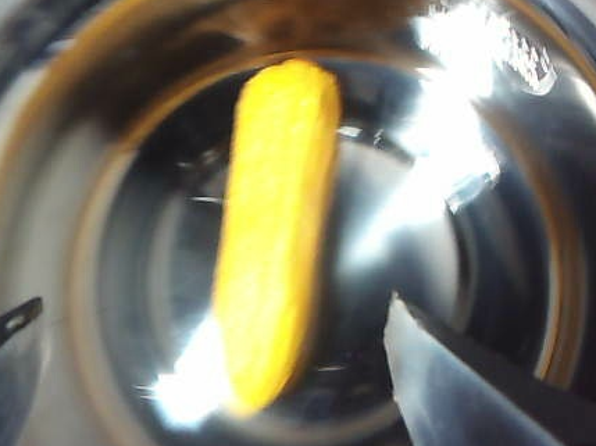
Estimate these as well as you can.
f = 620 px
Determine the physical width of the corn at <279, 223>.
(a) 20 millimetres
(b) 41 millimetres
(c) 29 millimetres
(b) 41 millimetres

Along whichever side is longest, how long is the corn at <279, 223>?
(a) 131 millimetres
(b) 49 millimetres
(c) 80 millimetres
(a) 131 millimetres

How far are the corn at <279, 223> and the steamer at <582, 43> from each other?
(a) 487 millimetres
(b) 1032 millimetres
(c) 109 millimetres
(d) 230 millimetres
(c) 109 millimetres

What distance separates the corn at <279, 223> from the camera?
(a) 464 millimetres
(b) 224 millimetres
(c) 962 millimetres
(b) 224 millimetres

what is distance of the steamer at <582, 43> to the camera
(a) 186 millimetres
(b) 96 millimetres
(a) 186 millimetres

